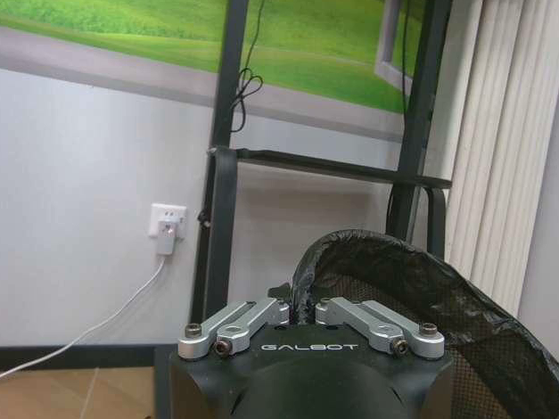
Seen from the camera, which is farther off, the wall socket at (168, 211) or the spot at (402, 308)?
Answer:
wall socket at (168, 211)
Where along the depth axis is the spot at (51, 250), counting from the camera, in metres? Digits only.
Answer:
0.824
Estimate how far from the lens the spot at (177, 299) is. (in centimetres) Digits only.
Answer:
92.7
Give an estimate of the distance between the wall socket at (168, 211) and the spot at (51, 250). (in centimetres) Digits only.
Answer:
28.3
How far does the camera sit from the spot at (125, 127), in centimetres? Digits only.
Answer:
83.7
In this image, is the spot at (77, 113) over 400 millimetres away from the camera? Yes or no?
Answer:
yes
